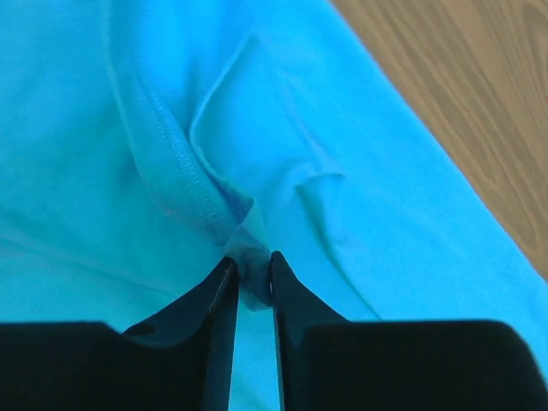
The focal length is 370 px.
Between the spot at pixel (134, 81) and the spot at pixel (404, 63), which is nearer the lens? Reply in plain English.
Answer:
The closer one is the spot at pixel (134, 81).
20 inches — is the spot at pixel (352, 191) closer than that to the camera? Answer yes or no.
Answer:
Yes
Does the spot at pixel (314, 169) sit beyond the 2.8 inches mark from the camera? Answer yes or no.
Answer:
Yes
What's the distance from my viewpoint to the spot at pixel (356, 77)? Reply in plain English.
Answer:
The spot at pixel (356, 77) sits about 7.2 inches away.
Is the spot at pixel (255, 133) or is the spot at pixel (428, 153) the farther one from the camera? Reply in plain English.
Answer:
the spot at pixel (428, 153)
